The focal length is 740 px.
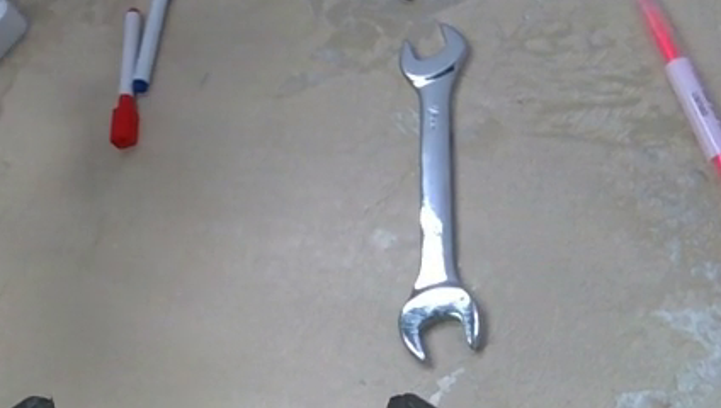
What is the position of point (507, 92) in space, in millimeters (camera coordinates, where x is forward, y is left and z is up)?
(370, -67, 51)

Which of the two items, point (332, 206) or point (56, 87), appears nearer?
point (332, 206)

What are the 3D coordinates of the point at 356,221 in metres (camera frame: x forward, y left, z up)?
(0.366, 0.003, -0.009)

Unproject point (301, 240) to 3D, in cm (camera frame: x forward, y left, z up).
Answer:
(37.1, 3.0, -1.8)

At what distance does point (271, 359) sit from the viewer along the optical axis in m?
0.347

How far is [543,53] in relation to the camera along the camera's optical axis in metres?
0.374

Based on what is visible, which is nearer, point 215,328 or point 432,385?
point 432,385

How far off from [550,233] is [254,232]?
144mm

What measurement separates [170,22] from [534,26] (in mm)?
226

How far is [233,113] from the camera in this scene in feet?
1.390

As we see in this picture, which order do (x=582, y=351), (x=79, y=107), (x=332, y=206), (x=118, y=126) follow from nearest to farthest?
(x=582, y=351) → (x=332, y=206) → (x=118, y=126) → (x=79, y=107)

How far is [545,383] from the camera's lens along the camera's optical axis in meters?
0.305

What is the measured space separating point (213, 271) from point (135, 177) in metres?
0.090

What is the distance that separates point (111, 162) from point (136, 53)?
76 millimetres

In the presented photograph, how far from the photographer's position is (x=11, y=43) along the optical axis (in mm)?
526

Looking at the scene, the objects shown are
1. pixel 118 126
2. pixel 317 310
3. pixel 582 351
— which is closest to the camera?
pixel 582 351

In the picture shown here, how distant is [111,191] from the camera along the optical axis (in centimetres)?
43.0

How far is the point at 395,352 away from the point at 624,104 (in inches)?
5.74

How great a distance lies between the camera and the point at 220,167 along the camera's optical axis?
0.410 m

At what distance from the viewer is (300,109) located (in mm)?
408

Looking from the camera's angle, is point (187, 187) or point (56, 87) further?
point (56, 87)

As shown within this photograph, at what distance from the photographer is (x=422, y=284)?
33.6 centimetres

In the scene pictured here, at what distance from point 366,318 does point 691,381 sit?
13.0 cm
